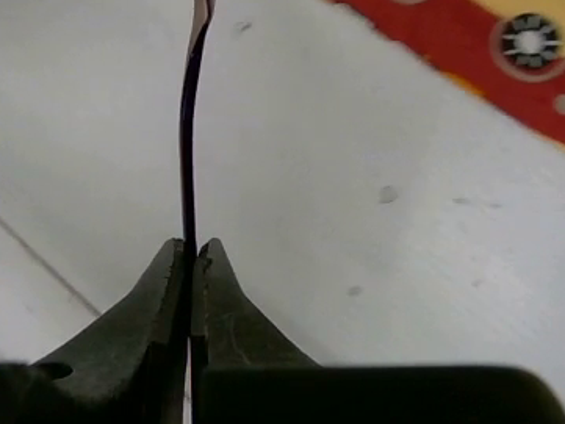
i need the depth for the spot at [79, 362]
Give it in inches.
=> about 3.0 in
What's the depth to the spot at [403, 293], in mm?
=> about 262 mm
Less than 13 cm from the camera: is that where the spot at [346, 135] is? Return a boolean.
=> false
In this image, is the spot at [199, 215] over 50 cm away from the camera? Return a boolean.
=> false
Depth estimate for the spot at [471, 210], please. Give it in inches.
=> about 9.4 in
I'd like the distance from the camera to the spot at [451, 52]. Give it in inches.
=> about 8.7 in
